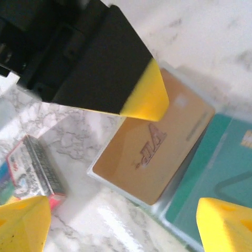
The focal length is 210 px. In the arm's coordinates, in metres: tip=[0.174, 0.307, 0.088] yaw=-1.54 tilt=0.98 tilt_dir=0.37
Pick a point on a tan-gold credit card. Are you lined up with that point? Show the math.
Tan-gold credit card: pixel (156, 142)
Spot straight below the gripper: (165, 216)
Gap right in the picture ≈ 0.004 m
Gap up in the picture ≈ 0.047 m
Picture right, in the arm's axes = (cos(yaw), sin(yaw)) = (cos(-1.54), sin(-1.54)) = (0.031, -1.000)
Picture up, in the arm's axes = (-sin(yaw), cos(yaw)) = (1.000, 0.031)
Move = gap right × picture right + gap up × picture up = 0.004 × (0.031, -1.000) + 0.047 × (1.000, 0.031) = (0.047, -0.003) m
Target = tip + move = (0.174, 0.307) + (0.047, -0.003) = (0.221, 0.304) m
Distance to move = √(0.047² + (-0.003)²) = 0.047 m
Lined up (within 0.02 m)? 0.047 ≥ 0.02, so no
